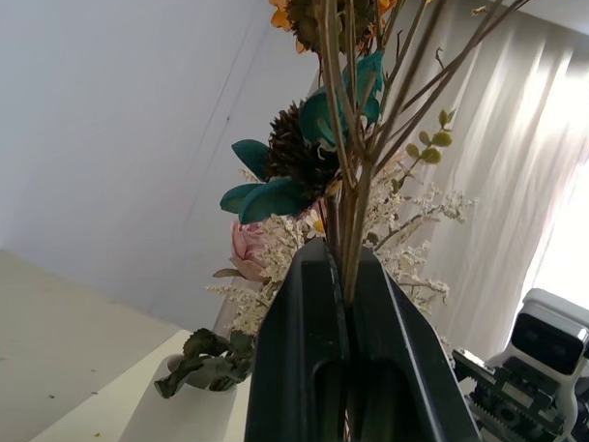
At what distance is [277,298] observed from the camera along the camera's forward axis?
69mm

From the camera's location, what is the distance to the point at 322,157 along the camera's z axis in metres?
0.090

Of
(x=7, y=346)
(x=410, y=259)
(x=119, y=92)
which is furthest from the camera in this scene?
(x=119, y=92)

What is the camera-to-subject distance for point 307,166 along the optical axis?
0.093m

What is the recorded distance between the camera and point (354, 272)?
0.073m

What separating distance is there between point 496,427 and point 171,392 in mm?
229

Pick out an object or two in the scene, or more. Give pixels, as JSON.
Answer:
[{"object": "stems", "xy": [347, 196]}]

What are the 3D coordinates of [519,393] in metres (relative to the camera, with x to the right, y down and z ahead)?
(0.155, 0.119, 0.260)

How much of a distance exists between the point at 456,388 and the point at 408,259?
6.39 inches

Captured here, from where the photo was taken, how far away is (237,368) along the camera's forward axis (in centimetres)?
24.2

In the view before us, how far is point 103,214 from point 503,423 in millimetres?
872

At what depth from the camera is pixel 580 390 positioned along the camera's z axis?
25.9cm

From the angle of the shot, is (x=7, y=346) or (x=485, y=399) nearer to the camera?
(x=485, y=399)

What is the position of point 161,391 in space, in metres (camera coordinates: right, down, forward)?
(-0.087, 0.112, 0.248)

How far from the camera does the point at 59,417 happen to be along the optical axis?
37.1cm

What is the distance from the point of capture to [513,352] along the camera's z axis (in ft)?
0.882

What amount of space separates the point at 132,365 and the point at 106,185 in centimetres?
48.2

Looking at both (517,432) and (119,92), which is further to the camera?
(119,92)
